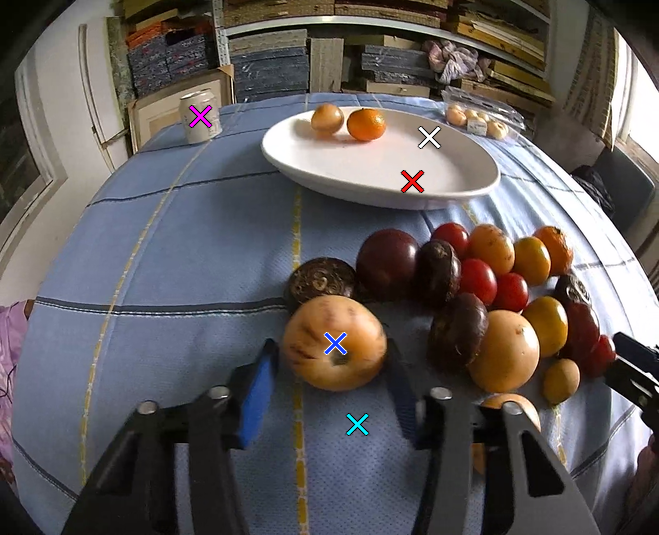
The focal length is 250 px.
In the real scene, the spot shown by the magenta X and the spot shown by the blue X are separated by 39.8 cm, point to point.
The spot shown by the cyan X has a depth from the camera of 10.9 cm.
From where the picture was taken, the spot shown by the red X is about 22.7 cm away.
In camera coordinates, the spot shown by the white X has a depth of 28.8 cm.
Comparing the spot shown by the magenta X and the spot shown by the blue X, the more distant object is the spot shown by the magenta X.
